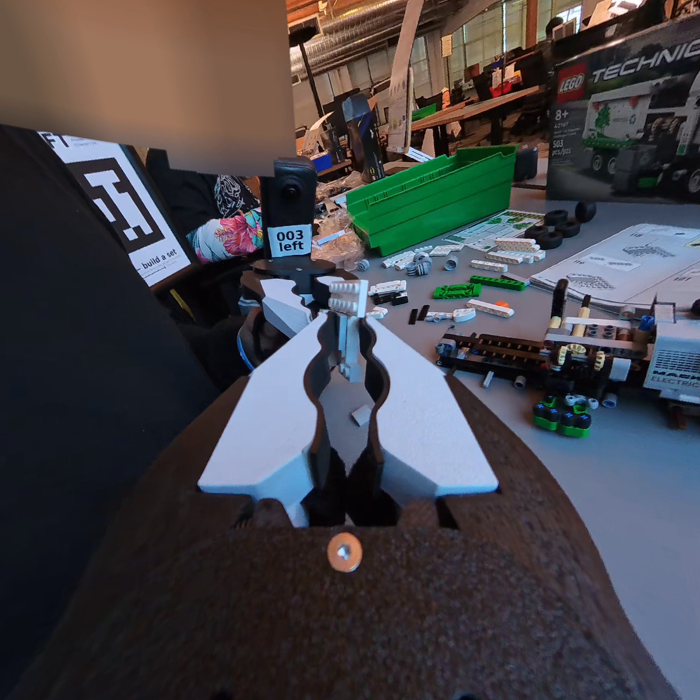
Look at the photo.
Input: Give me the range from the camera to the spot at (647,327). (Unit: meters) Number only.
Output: 0.182
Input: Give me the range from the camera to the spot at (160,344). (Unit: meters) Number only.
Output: 0.261
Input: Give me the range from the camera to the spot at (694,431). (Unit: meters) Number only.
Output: 0.183
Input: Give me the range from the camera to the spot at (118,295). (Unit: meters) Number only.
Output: 0.233
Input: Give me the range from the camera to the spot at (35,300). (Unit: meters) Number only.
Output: 0.177
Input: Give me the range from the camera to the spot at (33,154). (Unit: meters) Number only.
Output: 0.223
